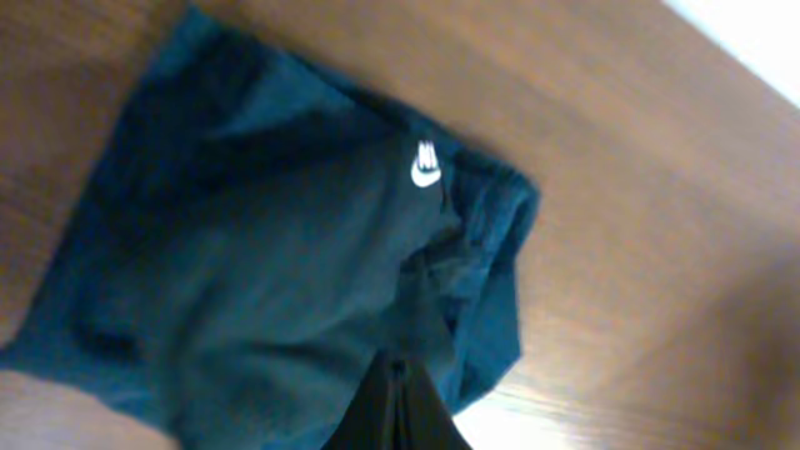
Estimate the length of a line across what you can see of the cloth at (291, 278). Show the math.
Physical size ≈ 31.0 cm
Opposite edges: (89, 183), (500, 377)
Size in pixels = √((500 − 89)² + (377 − 183)²) = 454 px
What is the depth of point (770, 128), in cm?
47.6
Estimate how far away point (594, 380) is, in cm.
38.5
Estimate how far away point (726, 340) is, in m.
0.449
